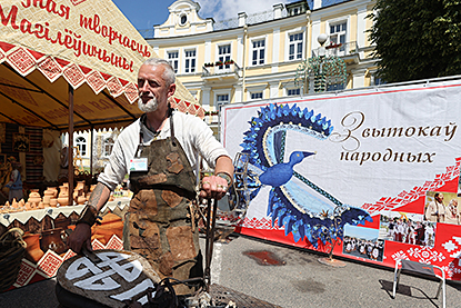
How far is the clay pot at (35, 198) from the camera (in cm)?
396.3
